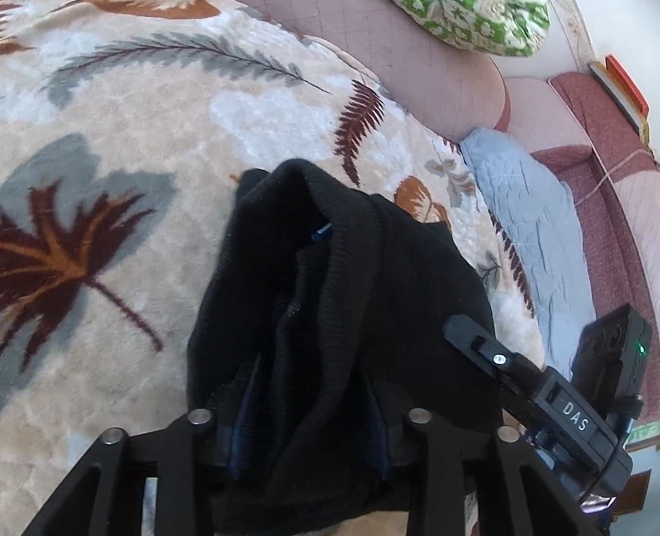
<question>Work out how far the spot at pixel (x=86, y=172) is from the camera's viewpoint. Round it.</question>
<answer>0.10 m.</answer>
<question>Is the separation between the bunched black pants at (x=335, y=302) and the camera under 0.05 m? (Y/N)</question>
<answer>N.</answer>
